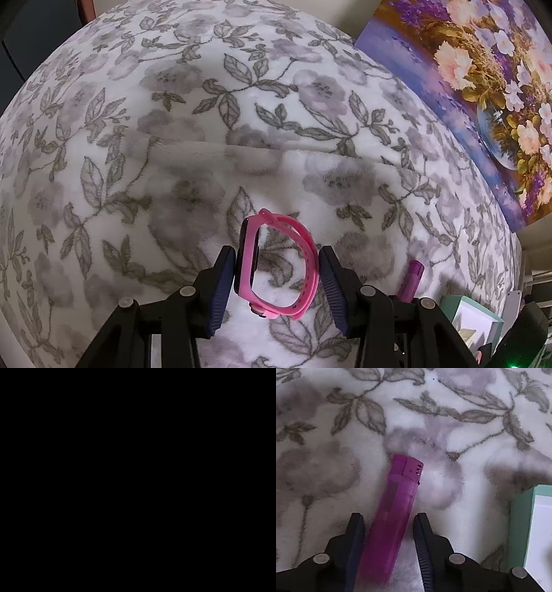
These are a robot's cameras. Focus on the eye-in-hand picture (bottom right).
what depth is the spot at pixel [495, 506] at
A) 5 centimetres
B) 14 centimetres
C) 8 centimetres
B

Depth reading at the purple lighter seen at [393, 517]?
A) 111 centimetres
B) 12 centimetres
C) 25 centimetres
D) 53 centimetres
B

Which object has the greater depth, the spot at pixel [292, 399] or the spot at pixel [506, 535]?
A) the spot at pixel [292, 399]
B) the spot at pixel [506, 535]
A

Can you tell if the spot at pixel [524, 553] is closer to the camera than the spot at pixel [334, 480]?
A) Yes
B) No
A

The spot at pixel [524, 553] is how far from the purple lighter seen at [393, 517]?
A) 5 centimetres
B) 8 centimetres
B

How long would a straight line from the spot at pixel [367, 520] to the spot at pixel [292, 399] be?
A) 12 centimetres
B) 39 centimetres
C) 22 centimetres
A

